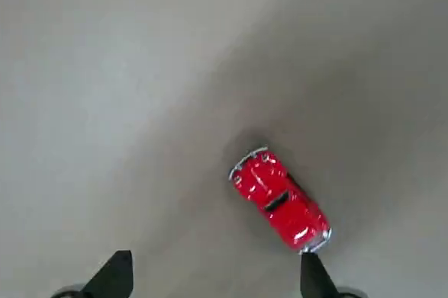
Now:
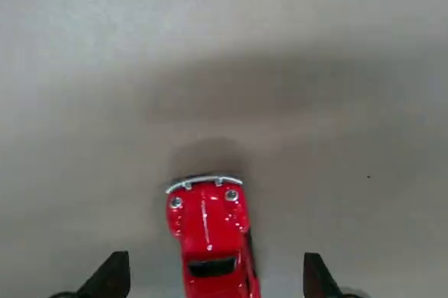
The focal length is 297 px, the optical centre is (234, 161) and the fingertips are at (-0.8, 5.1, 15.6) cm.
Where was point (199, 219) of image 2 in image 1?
[255, 181]
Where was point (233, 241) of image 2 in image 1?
[281, 184]
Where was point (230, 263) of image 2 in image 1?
[286, 196]
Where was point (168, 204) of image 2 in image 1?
[234, 183]
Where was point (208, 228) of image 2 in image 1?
[263, 183]
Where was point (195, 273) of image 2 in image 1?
[270, 211]
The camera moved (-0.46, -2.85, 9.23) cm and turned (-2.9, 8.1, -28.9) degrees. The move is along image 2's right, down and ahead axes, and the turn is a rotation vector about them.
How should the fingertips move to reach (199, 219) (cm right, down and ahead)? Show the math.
In image 1: (255, 181)
Lens distortion: small
Without the rotation = (255, 181) rotated by (2.9, -8.1, 28.9) degrees = (206, 164)
Disparity in y = 164 − 219 = -55 px
Pixels from centre = 164 − 161 = 3 px
Depth = (focal length × move down − pixels from centre × move ahead) ÷ disparity = (297 × (-2.85) − 3 × 9.23) ÷ (-55) = (-846.45 − 27.69) ÷ (-55) = -874.14 ÷ (-55) = 15.9 cm
Right of the camera = (x − centre x) × depth ÷ focal length = (199 − 234) × 15.9 ÷ 297 = -1.9 cm
Down from the camera = (y − centre y) × depth ÷ focal length = (219 − 161) × 15.9 ÷ 297 = 3.1 cm
Offset = (right, down, depth) − fingertips = (-1.9, 3.1, 15.9) − (-0.8, 5.1, 15.6) = (-1.1, -2.0, 0.3) cm
Between the fingers? no
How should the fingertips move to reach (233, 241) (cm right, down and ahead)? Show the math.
In image 1: (281, 184)
Lens distortion: small
Without the rotation = (281, 184) rotated by (2.9, -8.1, 28.9) degrees = (227, 179)
Disparity in y = 179 − 241 = -62 px
Pixels from centre = 179 − 161 = 18 px
Depth = (focal length × move down − pixels from centre × move ahead) ÷ disparity = (297 × (-2.85) − 18 × 9.23) ÷ (-62) = (-846.45 − 166.14) ÷ (-62) = -1012.59 ÷ (-62) = 16.3 cm
Right of the camera = (x − centre x) × depth ÷ focal length = (233 − 234) × 16.3 ÷ 297 = -0.1 cm
Down from the camera = (y − centre y) × depth ÷ focal length = (241 − 161) × 16.3 ÷ 297 = 4.4 cm
Offset = (right, down, depth) − fingertips = (-0.1, 4.4, 16.3) − (-0.8, 5.1, 15.6) = (0.7, -0.7, 0.7) cm
Between the fingers? maybe
